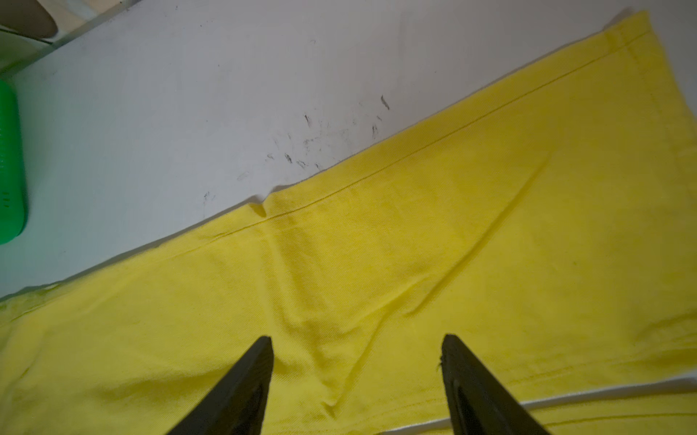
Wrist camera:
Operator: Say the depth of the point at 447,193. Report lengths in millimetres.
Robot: Roughly 195 millimetres.
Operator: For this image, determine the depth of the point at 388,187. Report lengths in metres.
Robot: That's 0.205 metres.
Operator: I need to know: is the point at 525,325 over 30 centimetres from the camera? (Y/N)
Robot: N
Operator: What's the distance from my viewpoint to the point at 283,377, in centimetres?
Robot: 21.9 centimetres or so.
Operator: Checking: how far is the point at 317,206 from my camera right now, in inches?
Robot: The point at 317,206 sits about 8.6 inches away.
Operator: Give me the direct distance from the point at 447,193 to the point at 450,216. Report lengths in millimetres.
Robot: Best guess: 18 millimetres.
